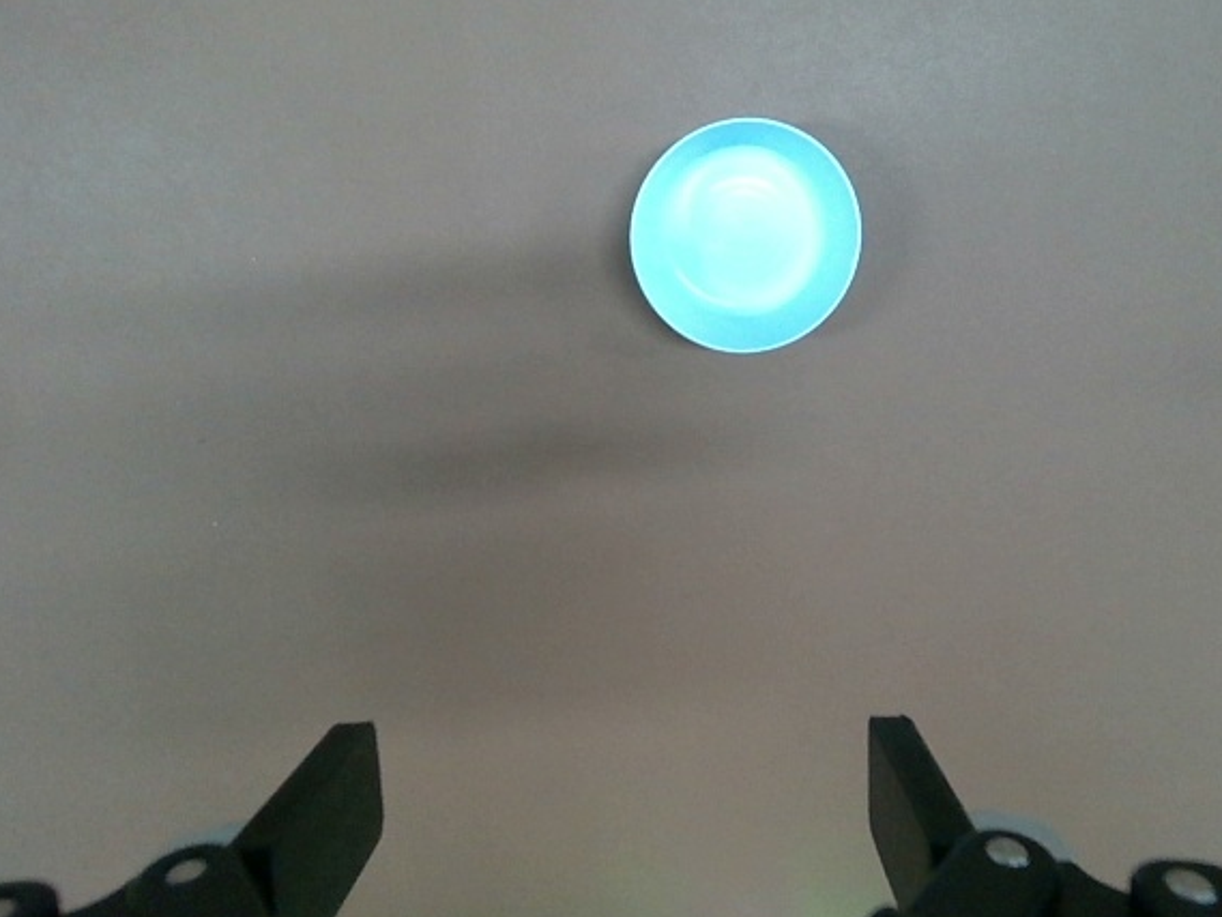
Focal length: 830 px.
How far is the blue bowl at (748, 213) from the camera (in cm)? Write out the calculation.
Real size: about 12.3 cm
Opposite edges: (745, 119), (745, 351)
Size in the image = 351 - 119 = 232 px
Distance = focal length * real size / size in the image = 830 * 12.3 / 232 = 44.0 cm
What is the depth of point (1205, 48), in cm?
43.0
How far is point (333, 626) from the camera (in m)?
0.560
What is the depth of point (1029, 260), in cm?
46.7
